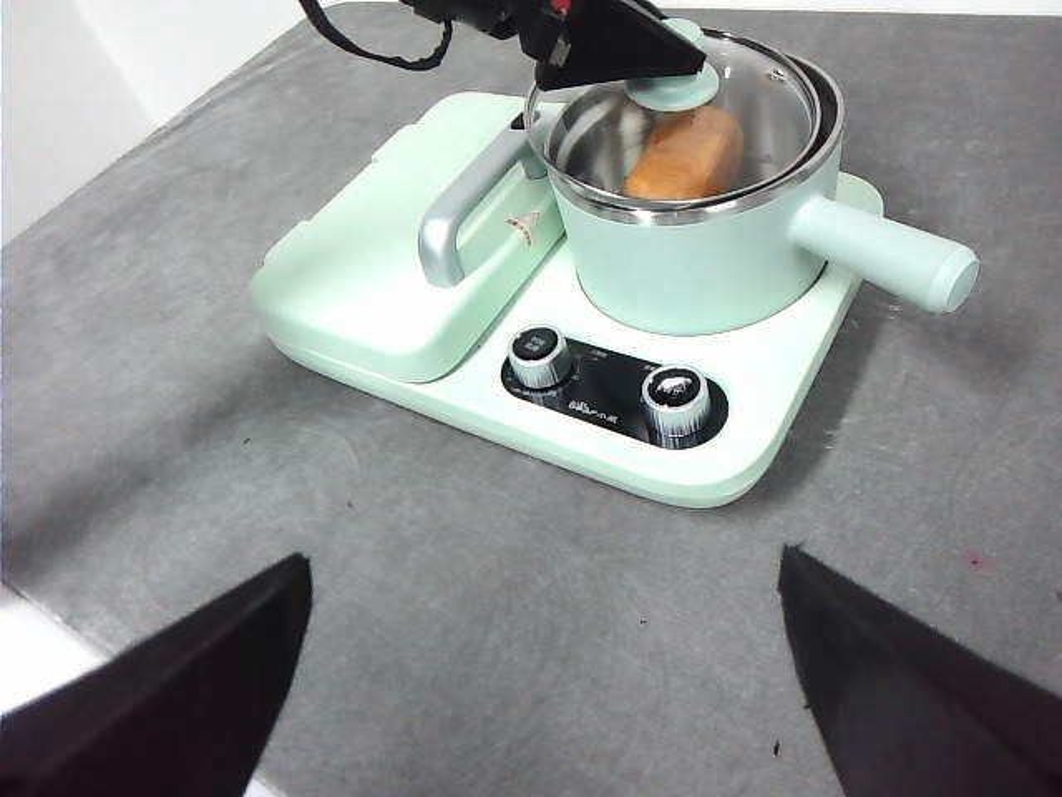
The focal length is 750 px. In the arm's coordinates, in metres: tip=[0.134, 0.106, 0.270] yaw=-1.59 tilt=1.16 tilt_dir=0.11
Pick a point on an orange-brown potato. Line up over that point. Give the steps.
Orange-brown potato: pixel (684, 153)
Spot straight below the gripper: below the picture
Gap right in the picture ≈ 0.046 m
Gap up in the picture ≈ 0.306 m
Picture right, in the arm's axes = (cos(yaw), sin(yaw)) = (cos(-1.59), sin(-1.59)) = (-0.019, -1.000)
Picture up, in the arm's axes = (-sin(yaw), cos(yaw)) = (1.000, -0.019)
Move = gap right * picture right + gap up * picture up = 0.046 * (-0.019, -1.000) + 0.306 * (1.000, -0.019) = (0.305, -0.052) m
Goal = tip + move = (0.134, 0.106) + (0.305, -0.052) = (0.439, 0.054) m
Distance to move = sqrt(0.305^2 + (-0.052)^2) = 0.309 m
Lined up before moving (within 0.02 m)? 0.309 >= 0.02, so no
